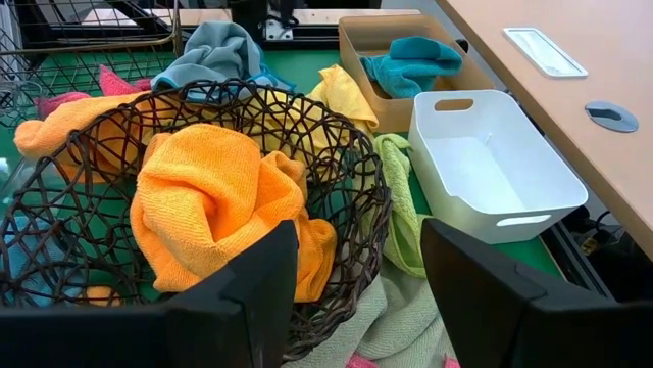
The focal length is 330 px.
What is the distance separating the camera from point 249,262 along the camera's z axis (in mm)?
74

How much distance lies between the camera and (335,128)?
0.363 meters

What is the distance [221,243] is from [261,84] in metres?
0.226

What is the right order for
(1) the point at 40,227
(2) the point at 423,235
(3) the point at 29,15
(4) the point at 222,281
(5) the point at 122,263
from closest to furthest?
(4) the point at 222,281, (2) the point at 423,235, (1) the point at 40,227, (5) the point at 122,263, (3) the point at 29,15

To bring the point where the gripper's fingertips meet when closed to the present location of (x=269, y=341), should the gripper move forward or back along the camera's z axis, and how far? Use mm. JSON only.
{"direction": "back", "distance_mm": 34}

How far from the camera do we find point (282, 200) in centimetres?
27.8

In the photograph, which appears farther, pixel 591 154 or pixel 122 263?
pixel 591 154

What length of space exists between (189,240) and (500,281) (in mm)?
201

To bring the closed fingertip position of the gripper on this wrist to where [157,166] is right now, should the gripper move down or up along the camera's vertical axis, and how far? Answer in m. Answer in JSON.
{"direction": "up", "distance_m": 0.031}

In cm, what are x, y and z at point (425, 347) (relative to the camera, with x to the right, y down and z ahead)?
(8.1, 13.3, 26.6)

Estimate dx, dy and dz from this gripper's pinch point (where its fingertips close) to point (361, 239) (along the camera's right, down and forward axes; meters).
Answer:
(0.024, 0.036, 0.210)

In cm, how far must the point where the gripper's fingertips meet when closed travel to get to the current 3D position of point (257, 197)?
18.6

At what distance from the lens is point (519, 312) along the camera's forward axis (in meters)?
0.059

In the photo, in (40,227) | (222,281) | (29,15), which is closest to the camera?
(222,281)

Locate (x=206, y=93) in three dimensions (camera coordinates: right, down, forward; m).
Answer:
(-0.138, -0.104, 0.383)

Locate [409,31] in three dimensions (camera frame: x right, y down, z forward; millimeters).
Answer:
(167, -301, 654)

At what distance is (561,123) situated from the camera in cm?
51.8

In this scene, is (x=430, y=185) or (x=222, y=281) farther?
(x=430, y=185)

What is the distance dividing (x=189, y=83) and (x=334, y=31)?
42.3 cm

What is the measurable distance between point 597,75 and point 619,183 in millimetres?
300

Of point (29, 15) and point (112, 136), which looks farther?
point (29, 15)

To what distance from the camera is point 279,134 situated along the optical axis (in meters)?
0.411

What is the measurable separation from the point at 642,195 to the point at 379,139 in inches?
14.68

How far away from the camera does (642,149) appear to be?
19.18 inches

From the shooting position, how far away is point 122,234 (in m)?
0.344

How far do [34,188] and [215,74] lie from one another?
10.40 inches

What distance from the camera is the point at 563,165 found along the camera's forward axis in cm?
36.2
